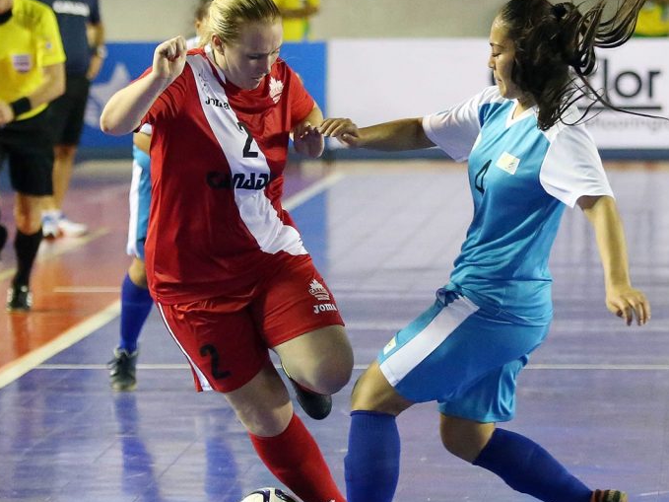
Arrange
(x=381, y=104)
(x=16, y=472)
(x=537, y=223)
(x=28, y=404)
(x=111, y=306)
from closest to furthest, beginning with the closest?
(x=537, y=223), (x=16, y=472), (x=28, y=404), (x=111, y=306), (x=381, y=104)

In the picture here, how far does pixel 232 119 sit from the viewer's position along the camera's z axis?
880cm

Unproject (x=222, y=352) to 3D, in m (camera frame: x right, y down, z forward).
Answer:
(-0.35, 0.31, 8.82)

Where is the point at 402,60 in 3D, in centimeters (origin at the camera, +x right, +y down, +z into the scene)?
(75, -211, 3162)

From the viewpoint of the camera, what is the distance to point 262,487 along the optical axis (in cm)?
1066

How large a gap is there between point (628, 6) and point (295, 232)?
1.33m

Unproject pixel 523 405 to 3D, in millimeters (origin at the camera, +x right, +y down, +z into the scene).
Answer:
(856, 700, 12926)

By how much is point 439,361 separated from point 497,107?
919mm

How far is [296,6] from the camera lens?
3459cm

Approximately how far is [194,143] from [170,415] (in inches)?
164

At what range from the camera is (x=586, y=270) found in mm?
19439

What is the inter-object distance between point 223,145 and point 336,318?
0.69 meters

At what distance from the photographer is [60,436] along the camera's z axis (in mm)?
12080

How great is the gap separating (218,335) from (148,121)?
741 mm

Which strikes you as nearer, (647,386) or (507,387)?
(507,387)

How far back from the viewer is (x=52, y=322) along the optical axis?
1659cm

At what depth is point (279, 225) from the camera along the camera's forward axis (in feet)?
30.1

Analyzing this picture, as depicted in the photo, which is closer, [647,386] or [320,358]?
[320,358]

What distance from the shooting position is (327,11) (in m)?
38.8

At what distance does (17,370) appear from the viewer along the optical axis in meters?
14.4

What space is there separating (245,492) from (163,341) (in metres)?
5.17

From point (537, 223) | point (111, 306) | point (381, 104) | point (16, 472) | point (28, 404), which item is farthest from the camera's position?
point (381, 104)

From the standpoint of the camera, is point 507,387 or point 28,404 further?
point 28,404
